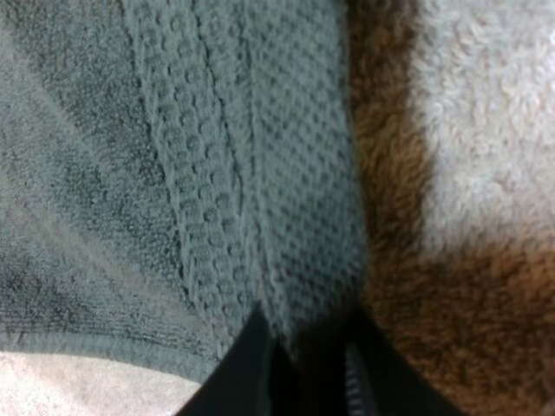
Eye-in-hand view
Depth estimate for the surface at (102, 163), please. 17.3 cm
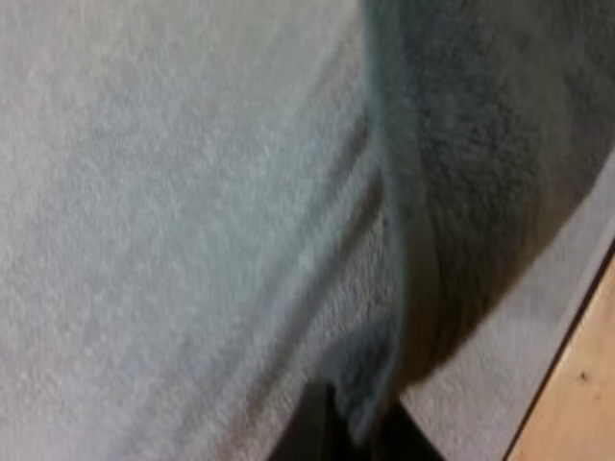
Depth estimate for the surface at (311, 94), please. 38.6 cm
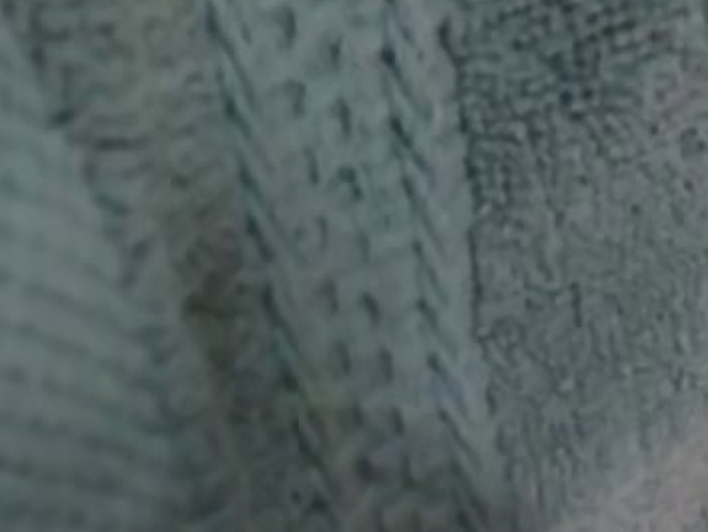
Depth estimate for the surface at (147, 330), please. 9.5 cm
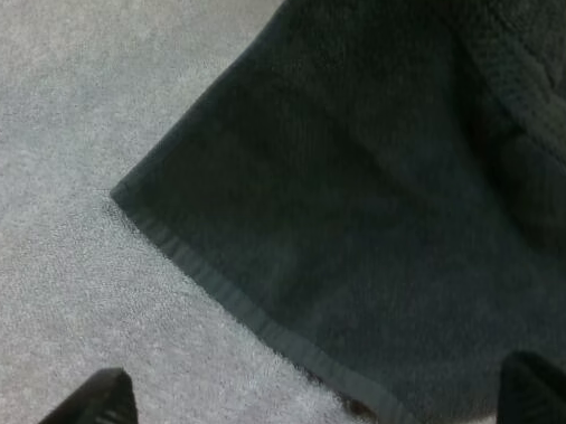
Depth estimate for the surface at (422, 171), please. 44.9 cm
